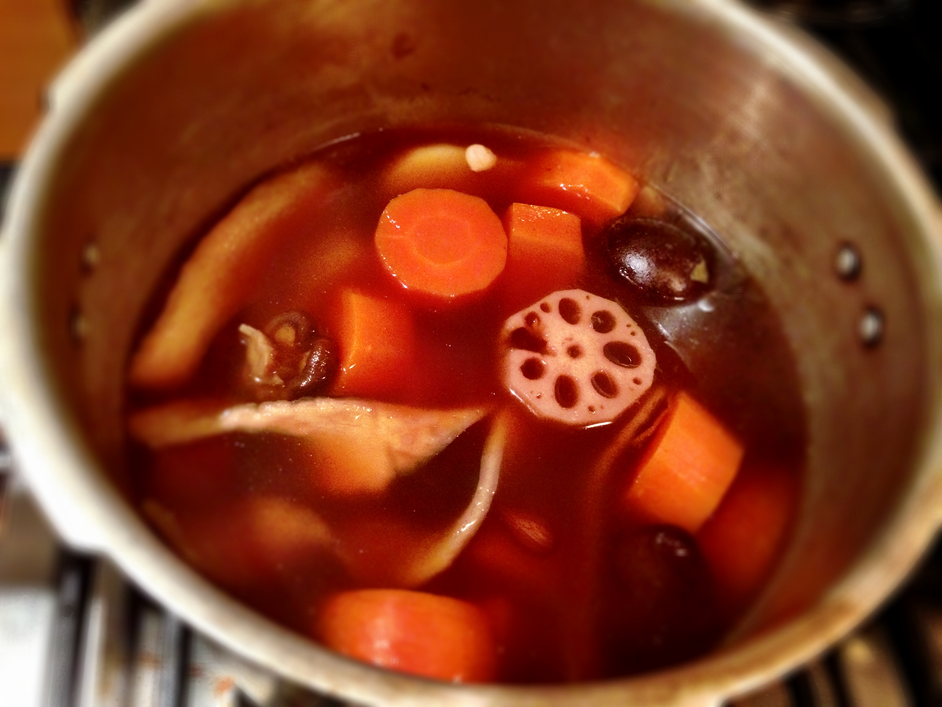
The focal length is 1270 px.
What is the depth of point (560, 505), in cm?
39.4
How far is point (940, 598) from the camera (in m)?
0.40
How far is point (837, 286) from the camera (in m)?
0.41
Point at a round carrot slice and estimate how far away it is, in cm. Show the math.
Position in the image: (410, 632)
Edges: (321, 614), (495, 651)
Span in pixels = √((495 − 321)² + (651 − 614)²) = 178 px
Real span ≈ 5.0 cm
Depth = focal length × real span ÷ span in pixels = 1270 × 5.0 ÷ 178 = 35.7 cm
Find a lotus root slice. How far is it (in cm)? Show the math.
Position in the image: (575, 357)
Edges: (500, 340), (653, 376)
Span in pixels = √((653 − 500)² + (376 − 340)²) = 157 px
Real span ≈ 5.2 cm
Depth = focal length × real span ÷ span in pixels = 1270 × 5.2 ÷ 157 = 42.1 cm
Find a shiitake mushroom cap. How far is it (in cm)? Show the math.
Position in the image: (659, 260)
Edges: (605, 235), (712, 285)
Span in pixels = √((712 − 605)² + (285 − 235)²) = 118 px
Real span ≈ 4.1 cm
Depth = focal length × real span ÷ span in pixels = 1270 × 4.1 ÷ 118 = 44.1 cm
